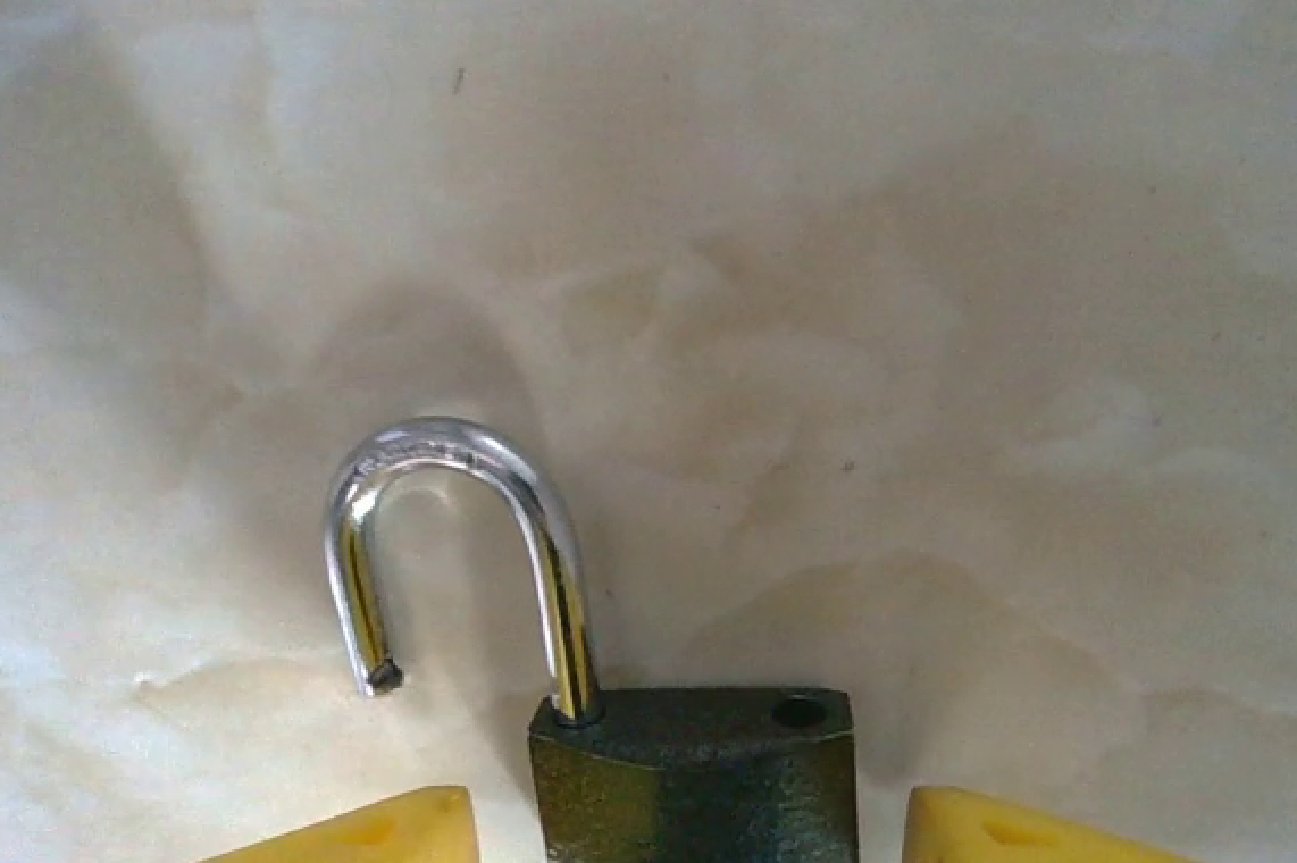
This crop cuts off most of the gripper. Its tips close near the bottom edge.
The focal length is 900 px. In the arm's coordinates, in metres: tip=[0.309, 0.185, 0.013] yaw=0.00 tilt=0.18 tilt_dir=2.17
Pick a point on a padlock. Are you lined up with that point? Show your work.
Padlock: pixel (696, 827)
Going straight down, the gripper lands at: (690, 833)
Offset right in the picture ≈ 0.001 m
Offset up in the picture ≈ 0.006 m
Picture right, in the arm's axes = (cos(yaw), sin(yaw)) = (cos(0.00), sin(0.00)) = (1.000, 0.000)
Picture up, in the arm's axes = (-sin(yaw), cos(yaw)) = (0.000, 1.000)
Move = offset right × picture right + offset up × picture up = 0.001 × (1.000, 0.000) + 0.006 × (0.000, 1.000) = (0.001, 0.006) m
Goal = tip + move = (0.309, 0.185) + (0.001, 0.006) = (0.310, 0.191) m
Distance to move = √(0.001² + 0.006²) = 0.006 m
Lined up (within 0.02 m)? 0.006 < 0.02, so yes
